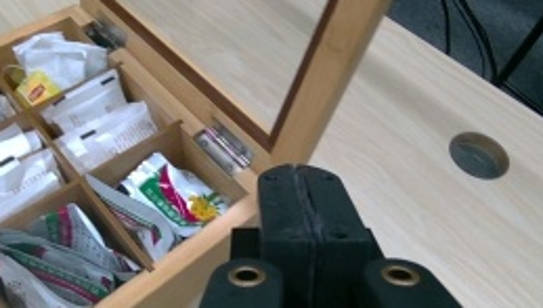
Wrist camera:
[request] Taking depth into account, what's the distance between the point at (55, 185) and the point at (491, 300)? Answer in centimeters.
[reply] I'd say 29.3cm.
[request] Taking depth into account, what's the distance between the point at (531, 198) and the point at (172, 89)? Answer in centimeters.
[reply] I'd say 29.2cm.
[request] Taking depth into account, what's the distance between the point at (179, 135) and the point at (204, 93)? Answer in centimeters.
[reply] I'd say 3.1cm.
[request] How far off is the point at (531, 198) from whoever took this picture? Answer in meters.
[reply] Approximately 0.370m.
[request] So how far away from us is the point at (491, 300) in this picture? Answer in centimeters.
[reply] Depth: 31.3cm.
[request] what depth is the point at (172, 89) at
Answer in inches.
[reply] 11.8in or so.
